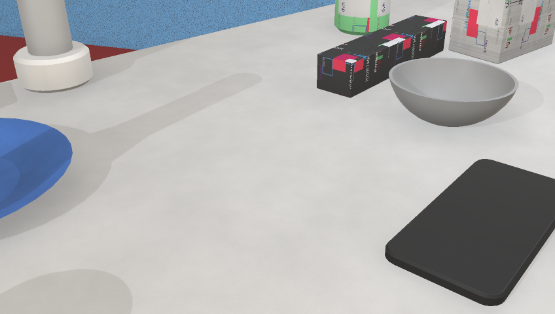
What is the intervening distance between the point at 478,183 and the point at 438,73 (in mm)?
183

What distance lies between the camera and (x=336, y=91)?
1.884ft

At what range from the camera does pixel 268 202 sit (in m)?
0.402

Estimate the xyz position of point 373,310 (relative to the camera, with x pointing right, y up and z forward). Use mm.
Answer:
(51, -82, 307)

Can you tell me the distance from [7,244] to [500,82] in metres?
0.426

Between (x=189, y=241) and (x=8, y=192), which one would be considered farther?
(x=8, y=192)

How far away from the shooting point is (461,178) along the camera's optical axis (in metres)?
0.412

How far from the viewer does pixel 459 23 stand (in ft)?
2.205

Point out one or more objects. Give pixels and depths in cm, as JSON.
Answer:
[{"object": "phone", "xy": [479, 231], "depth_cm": 35.5}, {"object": "bowl", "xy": [453, 87], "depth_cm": 55.4}, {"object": "box", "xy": [378, 55], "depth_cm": 58.1}]

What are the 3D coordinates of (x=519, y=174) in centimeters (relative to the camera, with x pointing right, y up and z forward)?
(17.5, -1.3, 41.5)

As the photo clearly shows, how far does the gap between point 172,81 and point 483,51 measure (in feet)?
1.162

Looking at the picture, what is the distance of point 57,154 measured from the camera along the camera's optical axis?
0.436m

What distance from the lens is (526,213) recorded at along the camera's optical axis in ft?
1.219

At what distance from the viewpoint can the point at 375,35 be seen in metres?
0.625

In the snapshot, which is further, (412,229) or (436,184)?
(436,184)

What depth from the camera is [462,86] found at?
55.1 cm

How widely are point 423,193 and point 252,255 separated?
138mm
